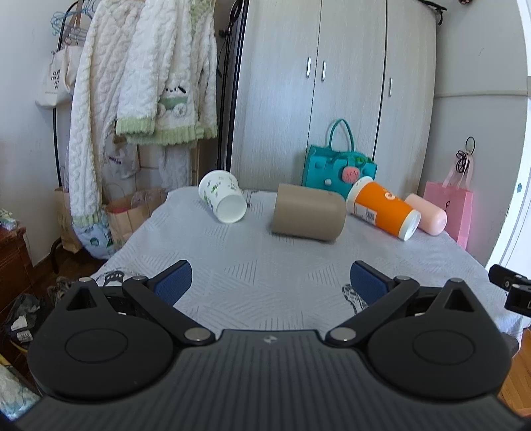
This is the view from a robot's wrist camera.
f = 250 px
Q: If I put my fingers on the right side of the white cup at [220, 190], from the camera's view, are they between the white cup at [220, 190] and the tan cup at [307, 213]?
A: yes
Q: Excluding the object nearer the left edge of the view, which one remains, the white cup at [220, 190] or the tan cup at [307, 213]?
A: the tan cup
